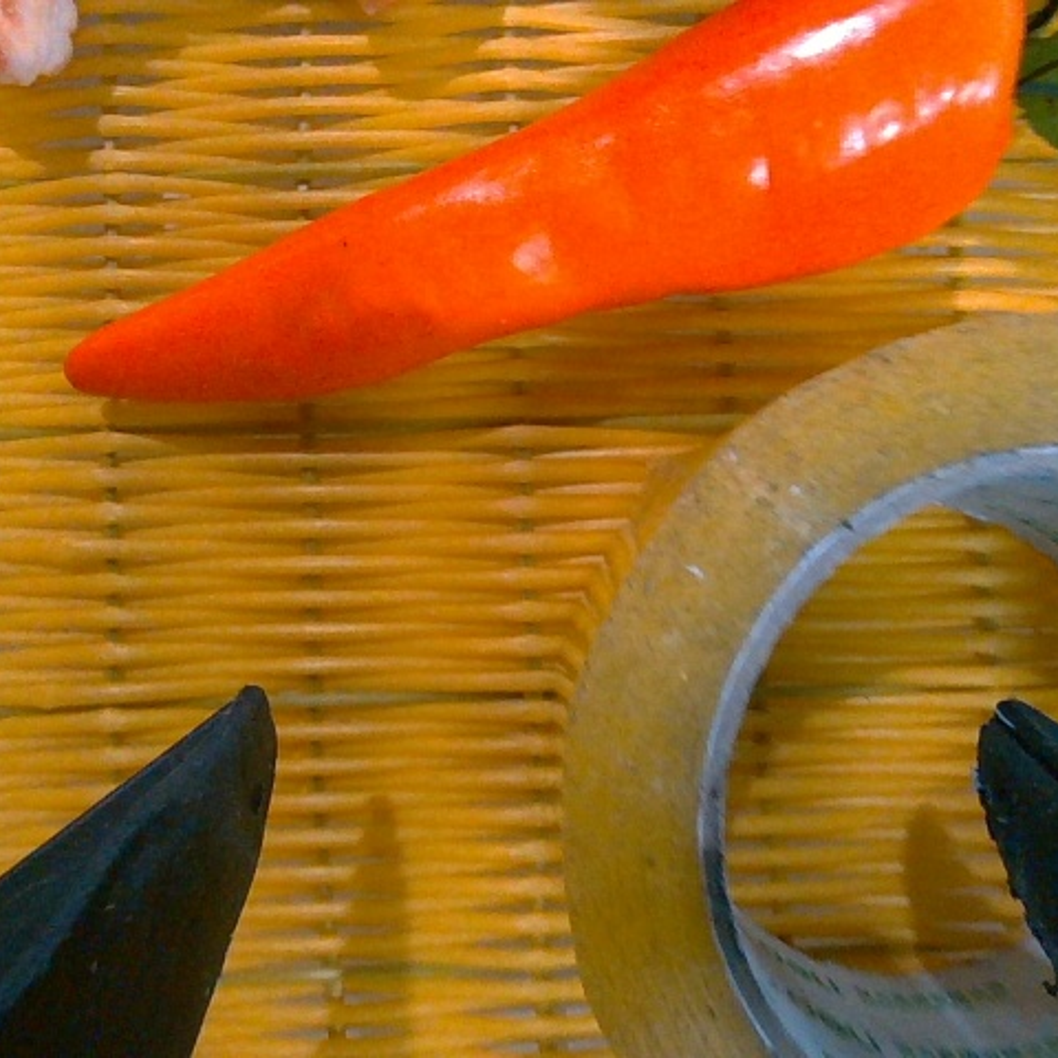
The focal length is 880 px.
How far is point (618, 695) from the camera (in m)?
0.092
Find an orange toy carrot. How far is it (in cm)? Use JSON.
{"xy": [796, 137], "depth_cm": 11.1}
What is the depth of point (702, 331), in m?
0.145
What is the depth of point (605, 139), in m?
0.115
